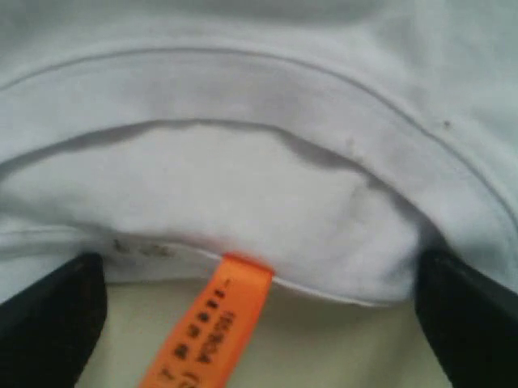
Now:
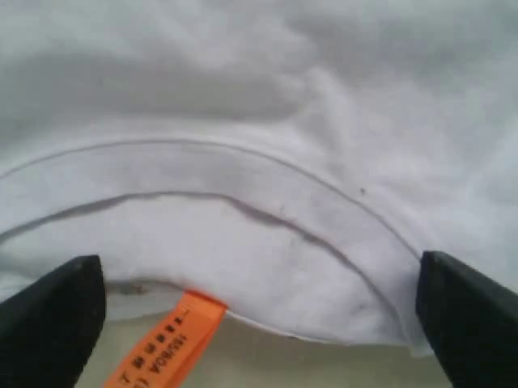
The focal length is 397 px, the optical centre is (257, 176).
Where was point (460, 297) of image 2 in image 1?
on the gripper
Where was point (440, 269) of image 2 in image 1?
on the gripper
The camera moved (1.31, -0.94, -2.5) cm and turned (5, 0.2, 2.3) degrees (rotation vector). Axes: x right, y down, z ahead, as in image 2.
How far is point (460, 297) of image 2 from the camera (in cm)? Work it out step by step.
In image 1: it moves with the camera, so can't triangulate
Estimated depth ≈ 9.8 cm
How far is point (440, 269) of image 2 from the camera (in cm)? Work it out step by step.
In image 1: it moves with the camera, so can't triangulate
Estimated depth ≈ 10.6 cm
